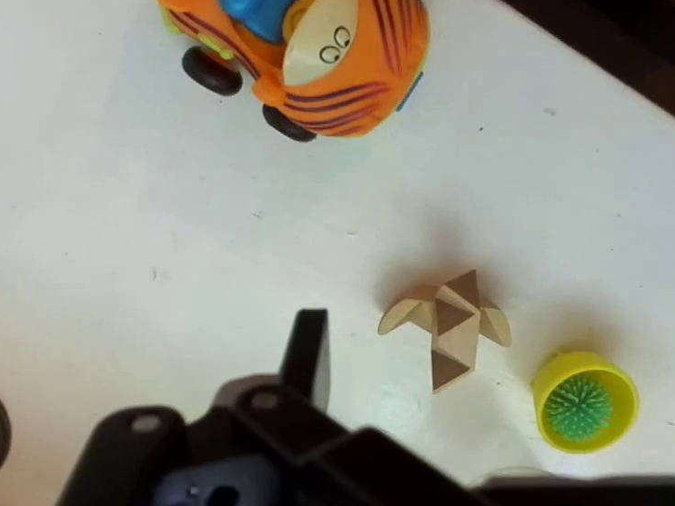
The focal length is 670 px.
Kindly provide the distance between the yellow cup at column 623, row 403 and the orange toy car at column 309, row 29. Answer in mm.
256
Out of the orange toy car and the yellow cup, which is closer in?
orange toy car
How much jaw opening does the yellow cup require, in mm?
57
